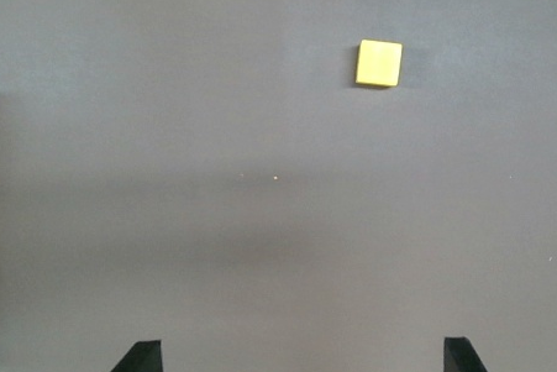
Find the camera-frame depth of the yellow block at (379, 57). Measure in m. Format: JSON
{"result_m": 0.577}
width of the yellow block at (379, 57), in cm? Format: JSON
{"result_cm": 4.9}
